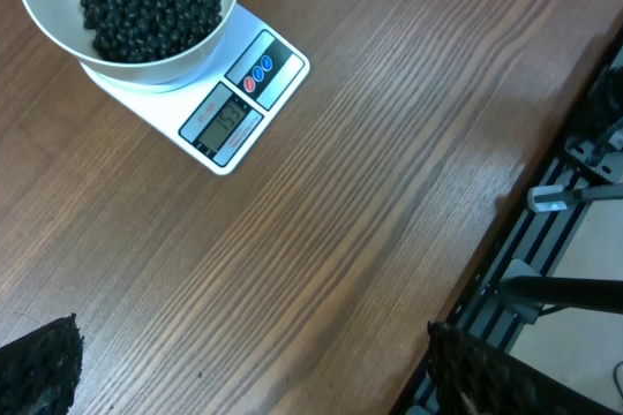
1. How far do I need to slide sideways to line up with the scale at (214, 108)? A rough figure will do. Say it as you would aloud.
two inches to the left
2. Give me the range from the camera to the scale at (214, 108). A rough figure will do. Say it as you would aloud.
fourteen inches
